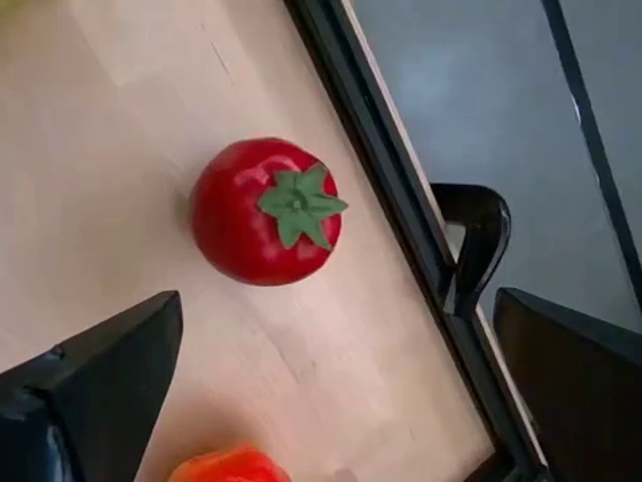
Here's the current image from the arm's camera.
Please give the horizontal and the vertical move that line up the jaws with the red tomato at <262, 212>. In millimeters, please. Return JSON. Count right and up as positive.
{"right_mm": -23, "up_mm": 3}
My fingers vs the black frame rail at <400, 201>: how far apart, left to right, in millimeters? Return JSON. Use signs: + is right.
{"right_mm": 54}
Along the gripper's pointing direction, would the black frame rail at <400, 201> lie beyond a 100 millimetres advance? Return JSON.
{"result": true}
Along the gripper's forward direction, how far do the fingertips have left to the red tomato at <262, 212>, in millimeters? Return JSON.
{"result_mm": 78}
